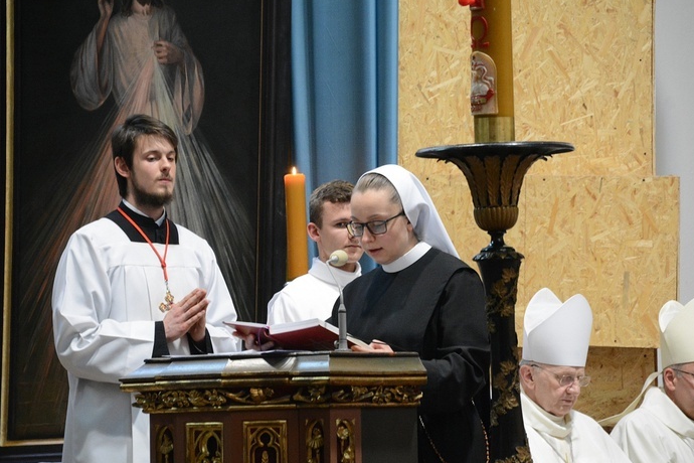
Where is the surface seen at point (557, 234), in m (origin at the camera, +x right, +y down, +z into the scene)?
(1.09, 0.01, 11.20)

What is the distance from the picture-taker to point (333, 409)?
15.2 feet

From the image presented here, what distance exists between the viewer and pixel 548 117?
11.5 m

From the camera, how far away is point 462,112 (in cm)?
1139

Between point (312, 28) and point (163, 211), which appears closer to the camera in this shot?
point (163, 211)

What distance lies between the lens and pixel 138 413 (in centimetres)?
815

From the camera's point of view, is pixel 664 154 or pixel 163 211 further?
pixel 664 154

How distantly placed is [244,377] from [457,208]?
6.44 m

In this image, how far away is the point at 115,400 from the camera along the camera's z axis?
8.23m

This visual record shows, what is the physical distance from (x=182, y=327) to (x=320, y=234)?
6.31 feet

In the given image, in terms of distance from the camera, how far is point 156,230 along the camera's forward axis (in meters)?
8.82

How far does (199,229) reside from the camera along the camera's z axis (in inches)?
452

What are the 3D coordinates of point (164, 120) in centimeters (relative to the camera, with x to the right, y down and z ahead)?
(-96, -59, 1142)

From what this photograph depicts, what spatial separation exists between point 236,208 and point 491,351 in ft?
21.7

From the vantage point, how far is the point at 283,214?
11297mm

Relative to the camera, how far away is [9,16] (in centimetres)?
1095

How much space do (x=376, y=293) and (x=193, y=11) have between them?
16.8 ft

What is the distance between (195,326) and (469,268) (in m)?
2.16

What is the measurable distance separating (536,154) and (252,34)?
6.83 meters

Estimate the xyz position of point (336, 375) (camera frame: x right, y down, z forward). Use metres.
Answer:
(-0.02, 0.31, 4.61)

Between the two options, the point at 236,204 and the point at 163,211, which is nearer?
the point at 163,211
